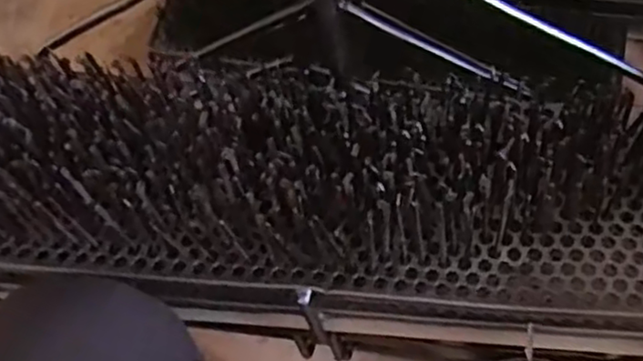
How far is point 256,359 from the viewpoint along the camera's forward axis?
0.82 meters

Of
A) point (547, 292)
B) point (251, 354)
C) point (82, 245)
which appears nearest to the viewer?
point (547, 292)

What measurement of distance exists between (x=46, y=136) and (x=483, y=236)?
260 millimetres

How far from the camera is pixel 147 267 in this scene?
41.6cm

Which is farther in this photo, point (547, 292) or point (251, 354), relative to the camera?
point (251, 354)

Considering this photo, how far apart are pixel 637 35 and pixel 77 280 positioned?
0.76 m

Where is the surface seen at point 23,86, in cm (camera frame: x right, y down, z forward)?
(-18.0, -5.8, 45.0)

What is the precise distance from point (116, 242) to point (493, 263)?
228 mm

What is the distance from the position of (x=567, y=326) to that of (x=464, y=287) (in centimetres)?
6.8

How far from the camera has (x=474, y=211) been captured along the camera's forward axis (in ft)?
1.31

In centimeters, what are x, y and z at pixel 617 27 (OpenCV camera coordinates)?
(36.4, -18.8, 78.5)

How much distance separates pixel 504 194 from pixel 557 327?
0.09 m

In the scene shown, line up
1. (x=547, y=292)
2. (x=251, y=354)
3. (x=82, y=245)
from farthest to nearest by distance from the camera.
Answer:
(x=251, y=354) → (x=82, y=245) → (x=547, y=292)

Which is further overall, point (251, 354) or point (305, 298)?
point (251, 354)

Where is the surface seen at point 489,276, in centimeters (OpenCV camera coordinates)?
(9.8, 5.6, 38.4)

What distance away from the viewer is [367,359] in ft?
2.59

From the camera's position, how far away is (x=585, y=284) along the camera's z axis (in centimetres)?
36.7

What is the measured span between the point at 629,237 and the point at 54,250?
0.34 meters

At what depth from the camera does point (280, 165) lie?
380 millimetres

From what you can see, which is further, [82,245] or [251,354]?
[251,354]

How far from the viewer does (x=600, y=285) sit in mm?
365

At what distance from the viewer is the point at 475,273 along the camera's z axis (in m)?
0.39

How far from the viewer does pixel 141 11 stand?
3.586ft
